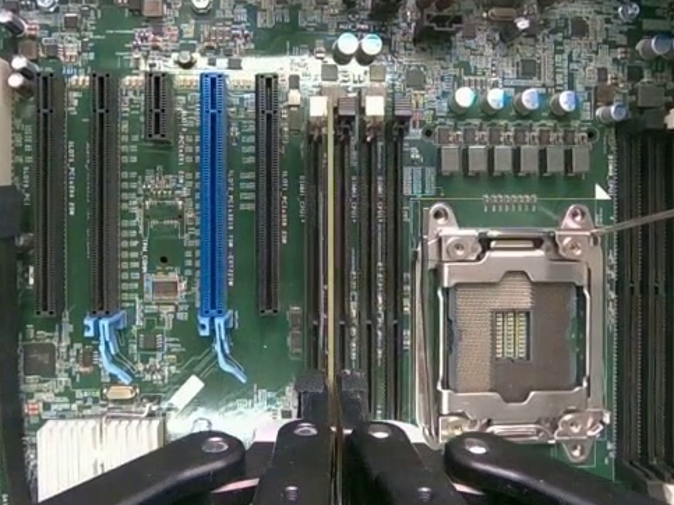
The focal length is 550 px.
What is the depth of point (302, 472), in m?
0.090
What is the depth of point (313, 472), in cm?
9.0
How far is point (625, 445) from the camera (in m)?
0.216
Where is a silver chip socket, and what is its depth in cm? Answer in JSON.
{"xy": [510, 321], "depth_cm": 21.5}
